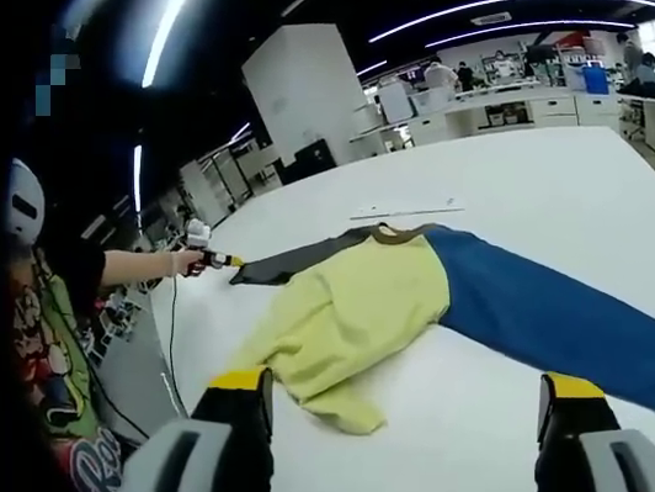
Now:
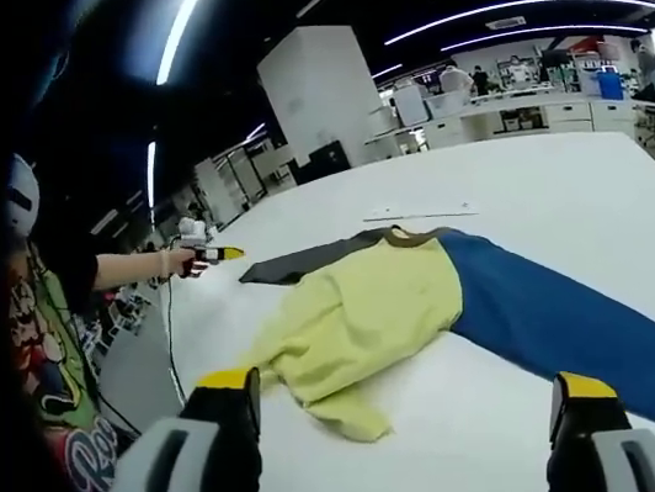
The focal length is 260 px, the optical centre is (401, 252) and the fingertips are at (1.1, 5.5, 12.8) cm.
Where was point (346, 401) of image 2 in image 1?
[340, 396]
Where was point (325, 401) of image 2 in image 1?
[320, 396]
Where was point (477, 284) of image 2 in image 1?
[464, 279]
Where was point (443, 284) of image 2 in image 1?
[431, 280]
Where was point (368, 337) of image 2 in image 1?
[359, 334]
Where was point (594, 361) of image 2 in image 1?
[583, 353]
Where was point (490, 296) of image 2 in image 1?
[477, 291]
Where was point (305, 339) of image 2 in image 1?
[298, 338]
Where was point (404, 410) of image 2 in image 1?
[397, 404]
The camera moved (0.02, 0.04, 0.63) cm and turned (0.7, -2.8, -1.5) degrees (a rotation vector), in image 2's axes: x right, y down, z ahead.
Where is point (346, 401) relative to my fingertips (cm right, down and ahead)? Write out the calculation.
Match in image 1: (340, 396)
Lens distortion: too large to triangulate
Depth: about 21.6 cm
Right of the camera: about -5.3 cm
Down from the camera: about 14.3 cm
Offset = (right, down, depth) - fingertips = (-5.3, 14.3, 21.6) - (1.1, 5.5, 12.8) = (-6.4, 8.8, 8.8) cm
Between the fingers? no
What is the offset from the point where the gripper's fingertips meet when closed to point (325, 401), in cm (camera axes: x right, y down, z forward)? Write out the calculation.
Match in image 1: (320, 396)
Lens distortion: too large to triangulate
Depth: about 21.1 cm
Right of the camera: about -7.3 cm
Down from the camera: about 14.2 cm
Offset = (right, down, depth) - fingertips = (-7.3, 14.2, 21.1) - (1.1, 5.5, 12.8) = (-8.4, 8.7, 8.3) cm
Between the fingers? no
